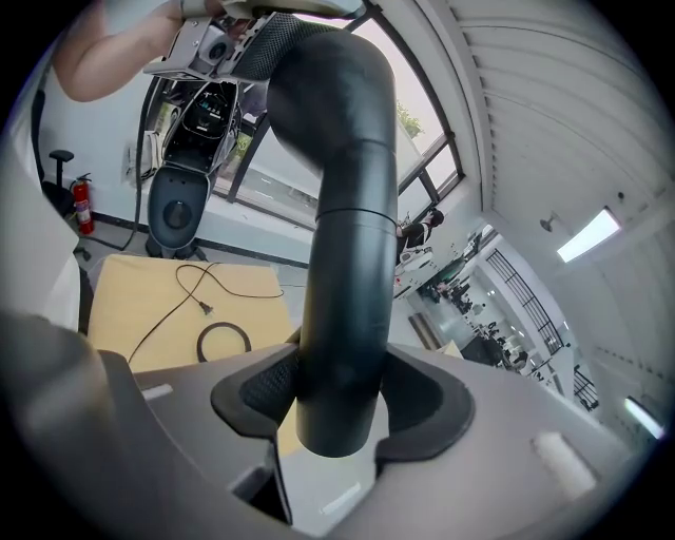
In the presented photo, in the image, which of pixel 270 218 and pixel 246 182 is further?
pixel 270 218

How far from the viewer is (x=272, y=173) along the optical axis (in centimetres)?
133.3

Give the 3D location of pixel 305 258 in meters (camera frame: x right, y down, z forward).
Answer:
(-0.420, -0.083, 1.888)

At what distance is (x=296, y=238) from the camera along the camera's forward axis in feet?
5.375

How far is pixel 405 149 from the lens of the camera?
1.567 m

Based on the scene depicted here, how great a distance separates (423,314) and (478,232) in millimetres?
2677

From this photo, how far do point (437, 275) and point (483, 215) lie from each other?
1.718m

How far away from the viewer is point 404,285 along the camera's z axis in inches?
104.96

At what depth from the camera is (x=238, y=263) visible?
1.421 m

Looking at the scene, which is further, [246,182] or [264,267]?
[246,182]

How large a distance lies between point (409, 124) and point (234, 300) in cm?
220.4

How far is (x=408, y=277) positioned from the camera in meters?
2.496

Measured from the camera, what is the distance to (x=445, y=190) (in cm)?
223.6

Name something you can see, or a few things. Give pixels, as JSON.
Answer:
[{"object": "red fire extinguisher", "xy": [83, 210]}]

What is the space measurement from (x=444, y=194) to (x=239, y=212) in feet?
9.562

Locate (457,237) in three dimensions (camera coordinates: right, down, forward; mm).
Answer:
(1781, -426, 2093)

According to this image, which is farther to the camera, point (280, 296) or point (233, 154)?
point (233, 154)

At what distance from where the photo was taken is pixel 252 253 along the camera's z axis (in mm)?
1541
